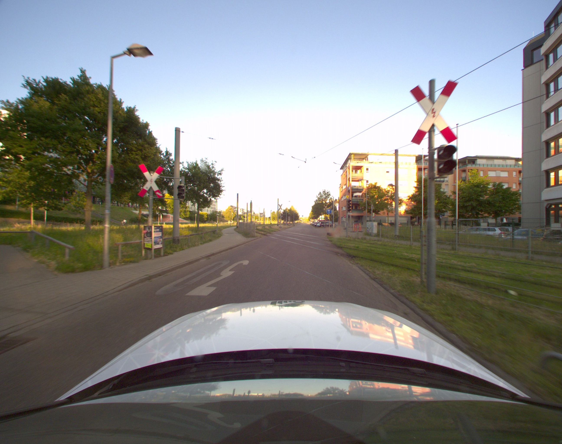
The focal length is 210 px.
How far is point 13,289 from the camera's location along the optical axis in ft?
14.6

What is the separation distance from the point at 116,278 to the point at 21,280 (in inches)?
78.2

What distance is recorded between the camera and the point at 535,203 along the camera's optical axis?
25700 mm

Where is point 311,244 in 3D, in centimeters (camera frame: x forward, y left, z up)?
(1407, -177, -154)

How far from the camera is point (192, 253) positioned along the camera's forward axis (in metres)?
9.40

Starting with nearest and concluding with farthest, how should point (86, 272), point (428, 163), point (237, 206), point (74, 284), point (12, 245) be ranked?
point (428, 163), point (74, 284), point (86, 272), point (12, 245), point (237, 206)

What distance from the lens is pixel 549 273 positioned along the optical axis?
18.6 feet

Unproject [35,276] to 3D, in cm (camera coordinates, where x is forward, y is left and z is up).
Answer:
(528, 627, -138)

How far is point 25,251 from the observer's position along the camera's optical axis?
800cm

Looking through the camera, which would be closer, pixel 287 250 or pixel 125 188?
pixel 287 250

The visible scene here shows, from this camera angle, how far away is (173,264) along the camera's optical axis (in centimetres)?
712

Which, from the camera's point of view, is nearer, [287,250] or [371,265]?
[371,265]

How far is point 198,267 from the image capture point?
7.09 m

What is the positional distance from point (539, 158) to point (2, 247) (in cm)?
4619

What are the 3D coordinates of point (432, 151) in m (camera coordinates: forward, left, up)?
(4.30, -3.02, 1.39)

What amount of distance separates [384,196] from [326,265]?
21.2 meters

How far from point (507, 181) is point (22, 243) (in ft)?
256

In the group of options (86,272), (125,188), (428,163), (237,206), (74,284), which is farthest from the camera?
(237,206)

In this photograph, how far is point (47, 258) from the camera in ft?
22.4

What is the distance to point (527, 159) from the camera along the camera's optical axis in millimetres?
26334

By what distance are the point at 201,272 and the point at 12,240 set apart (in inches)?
408

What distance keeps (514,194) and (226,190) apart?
5736 cm

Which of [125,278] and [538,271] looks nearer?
[125,278]
